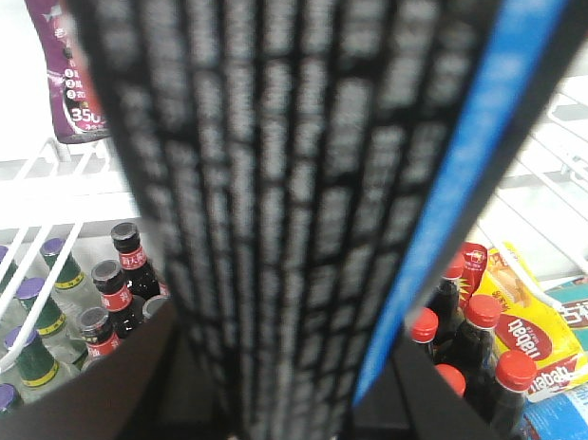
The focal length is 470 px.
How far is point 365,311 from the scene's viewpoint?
0.192 feet

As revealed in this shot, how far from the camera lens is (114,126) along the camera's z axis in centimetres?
4.7

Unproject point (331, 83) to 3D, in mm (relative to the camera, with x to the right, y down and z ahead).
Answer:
(3, -12, 42)

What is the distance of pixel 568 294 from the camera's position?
68.4cm

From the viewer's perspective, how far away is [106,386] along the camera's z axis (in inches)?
2.77

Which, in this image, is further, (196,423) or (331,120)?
(196,423)

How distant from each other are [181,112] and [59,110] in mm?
403

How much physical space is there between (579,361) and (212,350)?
24.75 inches

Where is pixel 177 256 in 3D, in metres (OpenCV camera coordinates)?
(-0.014, 0.004, 0.056)

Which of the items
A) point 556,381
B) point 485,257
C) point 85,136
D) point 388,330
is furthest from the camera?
point 485,257

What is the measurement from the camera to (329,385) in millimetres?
68

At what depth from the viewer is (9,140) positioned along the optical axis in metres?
0.480

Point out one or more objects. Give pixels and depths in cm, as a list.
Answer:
- black pouch (276, 160): 4.6 cm

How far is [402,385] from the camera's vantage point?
79 millimetres

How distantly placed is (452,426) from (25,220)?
56.9 cm

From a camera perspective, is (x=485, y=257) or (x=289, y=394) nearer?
(x=289, y=394)

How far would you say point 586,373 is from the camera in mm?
560
